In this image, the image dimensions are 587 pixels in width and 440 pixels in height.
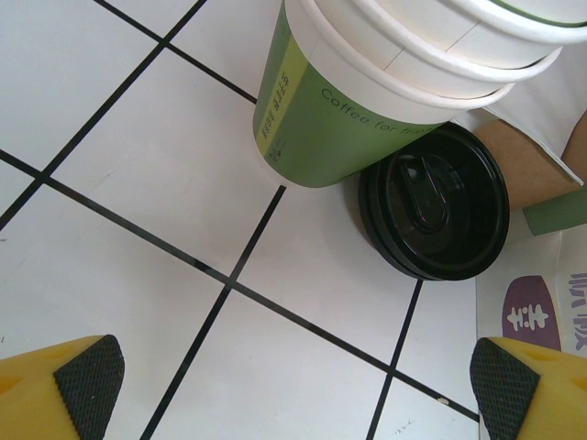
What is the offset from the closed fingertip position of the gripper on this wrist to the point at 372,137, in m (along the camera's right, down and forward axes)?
(0.028, -0.065, 0.038)

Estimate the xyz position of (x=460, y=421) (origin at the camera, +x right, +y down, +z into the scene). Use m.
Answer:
(0.094, 0.111, 0.200)

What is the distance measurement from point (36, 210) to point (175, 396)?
10.4 cm

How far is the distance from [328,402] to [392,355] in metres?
0.044

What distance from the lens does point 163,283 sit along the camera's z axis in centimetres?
17.0

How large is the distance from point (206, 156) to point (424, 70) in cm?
12.8

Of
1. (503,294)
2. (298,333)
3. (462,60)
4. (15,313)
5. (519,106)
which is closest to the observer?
(462,60)

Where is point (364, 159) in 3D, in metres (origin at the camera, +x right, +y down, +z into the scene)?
(0.031, -0.027, 0.155)

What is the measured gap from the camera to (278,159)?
178 millimetres

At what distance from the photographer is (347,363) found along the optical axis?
188 mm

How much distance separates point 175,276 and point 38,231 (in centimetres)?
6.2

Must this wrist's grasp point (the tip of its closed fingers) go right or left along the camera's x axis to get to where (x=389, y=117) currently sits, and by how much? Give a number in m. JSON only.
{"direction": "right", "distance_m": 0.030}

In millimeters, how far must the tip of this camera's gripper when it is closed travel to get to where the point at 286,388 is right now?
94

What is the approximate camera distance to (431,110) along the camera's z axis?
0.366 ft

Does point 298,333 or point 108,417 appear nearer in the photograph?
point 108,417

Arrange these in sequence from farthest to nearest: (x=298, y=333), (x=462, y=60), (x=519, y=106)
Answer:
1. (x=519, y=106)
2. (x=298, y=333)
3. (x=462, y=60)

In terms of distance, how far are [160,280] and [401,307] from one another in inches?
5.18

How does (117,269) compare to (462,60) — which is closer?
(462,60)

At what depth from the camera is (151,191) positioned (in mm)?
180

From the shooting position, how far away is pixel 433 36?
0.283 ft

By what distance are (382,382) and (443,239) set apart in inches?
3.48

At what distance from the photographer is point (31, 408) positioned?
6.5cm

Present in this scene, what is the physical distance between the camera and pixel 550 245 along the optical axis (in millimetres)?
187

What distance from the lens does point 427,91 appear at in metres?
0.103

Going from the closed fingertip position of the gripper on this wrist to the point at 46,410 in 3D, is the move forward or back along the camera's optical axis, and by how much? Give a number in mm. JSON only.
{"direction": "back", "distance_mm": 26}

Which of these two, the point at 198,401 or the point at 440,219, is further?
the point at 440,219

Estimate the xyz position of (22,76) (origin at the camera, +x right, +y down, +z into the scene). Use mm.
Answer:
(-131, -71, 175)
